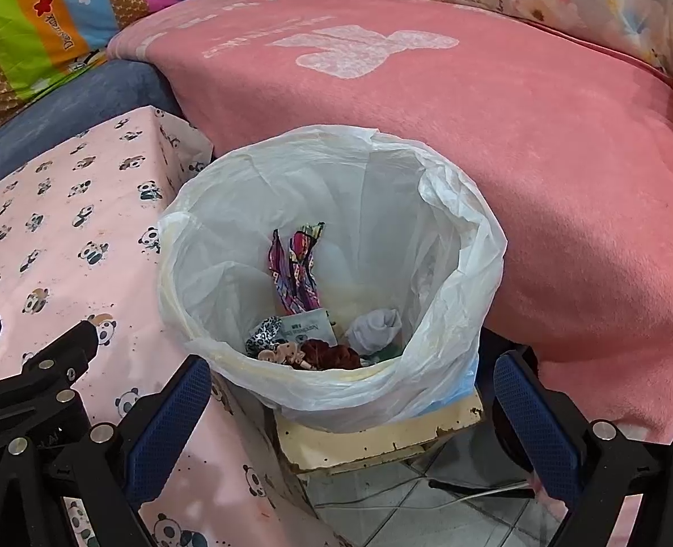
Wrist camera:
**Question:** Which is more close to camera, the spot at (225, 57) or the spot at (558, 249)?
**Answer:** The spot at (558, 249) is closest.

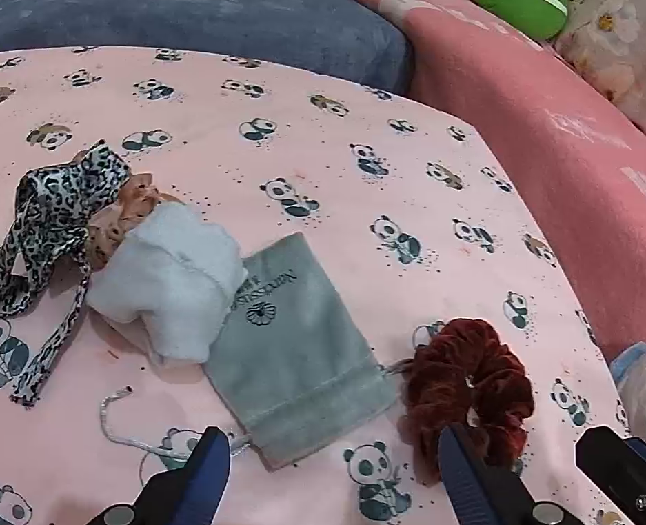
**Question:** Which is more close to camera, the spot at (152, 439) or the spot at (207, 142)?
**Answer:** The spot at (152, 439) is closest.

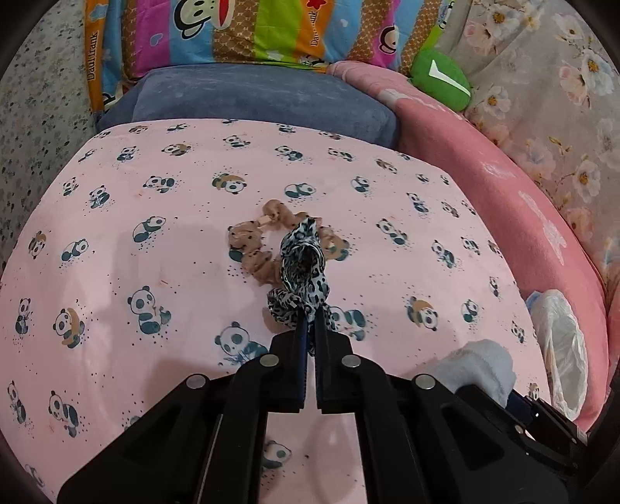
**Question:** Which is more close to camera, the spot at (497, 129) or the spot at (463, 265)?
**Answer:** The spot at (463, 265) is closest.

